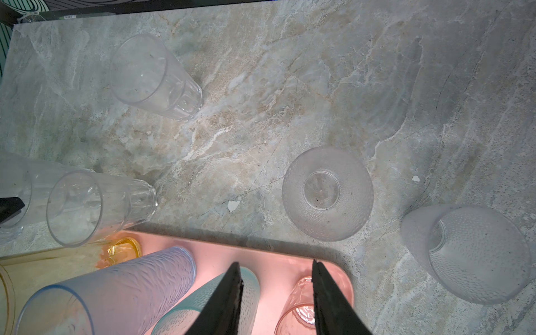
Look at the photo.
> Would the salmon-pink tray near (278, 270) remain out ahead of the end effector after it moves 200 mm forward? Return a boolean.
false
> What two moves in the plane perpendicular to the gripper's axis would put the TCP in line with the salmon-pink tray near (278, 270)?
right: 7 mm and down: 145 mm
